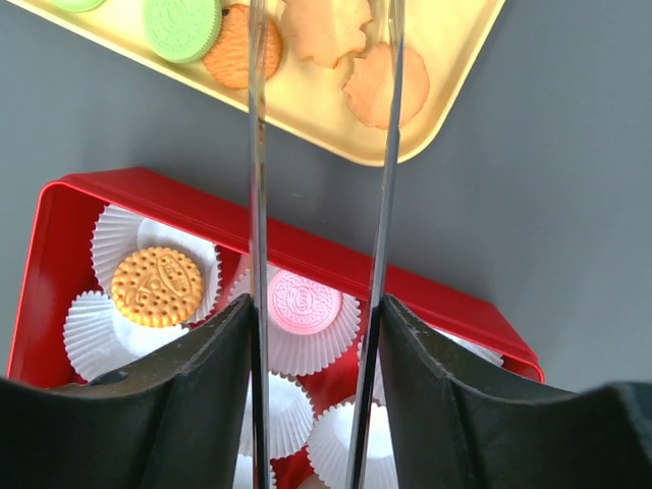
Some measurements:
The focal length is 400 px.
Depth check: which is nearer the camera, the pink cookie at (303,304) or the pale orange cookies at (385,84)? the pale orange cookies
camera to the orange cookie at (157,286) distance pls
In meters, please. ~0.220 meters
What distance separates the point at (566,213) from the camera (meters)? ~0.221 meters
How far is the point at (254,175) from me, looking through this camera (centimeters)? ~22.9 centimeters
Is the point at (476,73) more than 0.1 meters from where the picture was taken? yes
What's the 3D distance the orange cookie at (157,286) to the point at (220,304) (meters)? ~0.036 meters
